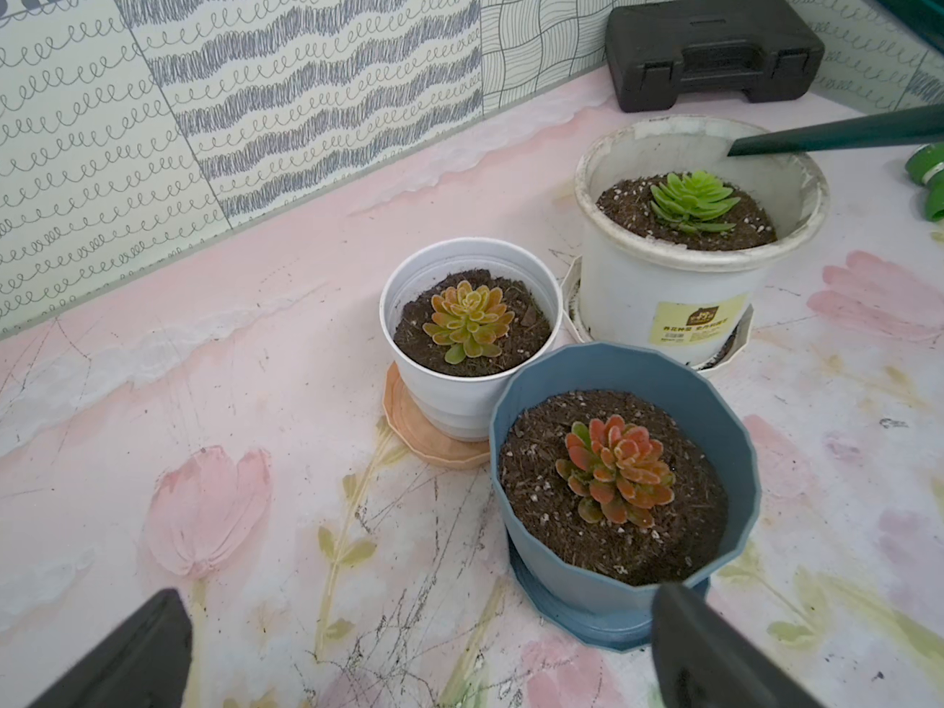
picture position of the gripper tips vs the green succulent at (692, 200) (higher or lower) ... lower
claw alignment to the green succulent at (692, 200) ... right 20.6 cm / up 0.9 cm
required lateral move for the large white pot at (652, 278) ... right
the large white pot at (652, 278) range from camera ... 34.4 cm
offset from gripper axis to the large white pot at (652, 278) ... right 16.4 cm / down 3.2 cm
